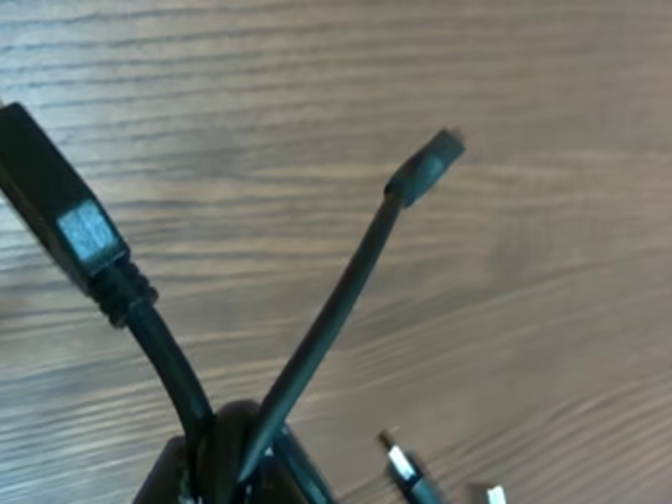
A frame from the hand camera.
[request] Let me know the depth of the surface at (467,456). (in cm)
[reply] Depth: 39 centimeters.
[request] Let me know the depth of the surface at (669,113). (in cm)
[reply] Depth: 49 centimeters.
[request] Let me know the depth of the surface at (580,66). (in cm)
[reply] Depth: 42 centimeters.
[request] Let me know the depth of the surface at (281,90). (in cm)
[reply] Depth: 28 centimeters.
